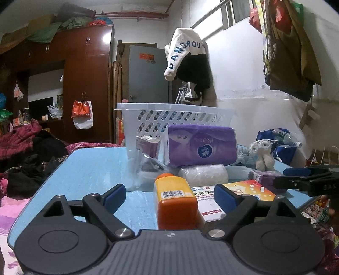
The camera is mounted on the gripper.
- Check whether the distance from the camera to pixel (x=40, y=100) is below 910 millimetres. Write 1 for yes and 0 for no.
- 0
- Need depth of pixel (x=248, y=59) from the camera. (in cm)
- 90.7 centimetres
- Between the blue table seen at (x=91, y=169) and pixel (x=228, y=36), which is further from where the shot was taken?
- pixel (x=228, y=36)
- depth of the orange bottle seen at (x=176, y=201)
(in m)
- 0.137 metres
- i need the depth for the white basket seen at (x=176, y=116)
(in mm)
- 325 millimetres
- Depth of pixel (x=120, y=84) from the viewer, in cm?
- 254.5 centimetres
